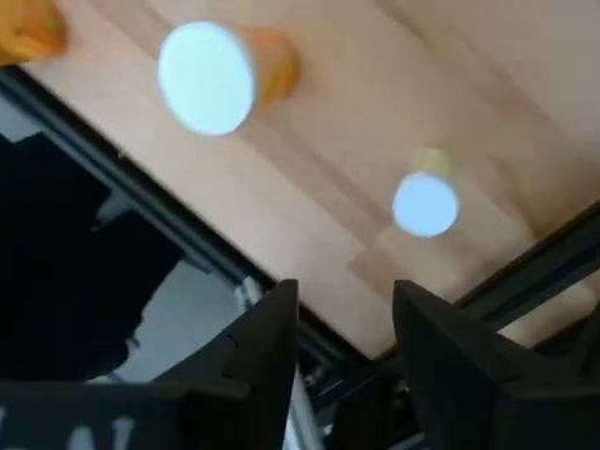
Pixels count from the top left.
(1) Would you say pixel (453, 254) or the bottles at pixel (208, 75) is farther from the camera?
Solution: That would be pixel (453, 254).
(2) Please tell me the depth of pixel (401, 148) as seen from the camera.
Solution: Approximately 21.7 centimetres.
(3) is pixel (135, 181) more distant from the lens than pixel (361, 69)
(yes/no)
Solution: yes
